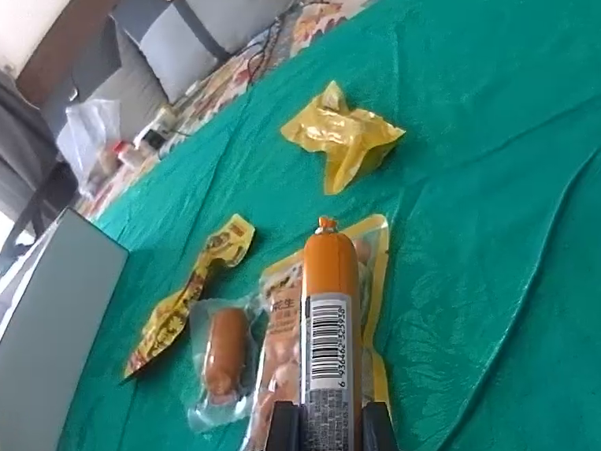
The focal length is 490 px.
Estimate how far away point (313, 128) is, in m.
0.370
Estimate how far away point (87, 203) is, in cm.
157.6
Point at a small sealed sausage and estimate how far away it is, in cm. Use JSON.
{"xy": [222, 353], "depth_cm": 27.9}
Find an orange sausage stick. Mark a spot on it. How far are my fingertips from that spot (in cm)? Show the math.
Where the fingertips would meet: pixel (328, 427), depth ≈ 12.9 cm
Orange sausage stick: pixel (327, 338), depth ≈ 12.4 cm
Ahead = object depth - fingertip depth = 12.4 - 12.9 = -0.5 cm
Right of the fingertips ≈ 0.0 cm
Down from the fingertips ≈ -2.5 cm
Straight-line distance = √(ahead² + right² + down²) = √((-0.5)² + 0.0² + (-2.5)²) = 2.5 cm
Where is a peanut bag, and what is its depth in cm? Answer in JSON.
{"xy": [282, 313], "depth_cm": 24.3}
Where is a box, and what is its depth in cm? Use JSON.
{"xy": [45, 307], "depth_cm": 47.2}
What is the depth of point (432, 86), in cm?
32.4
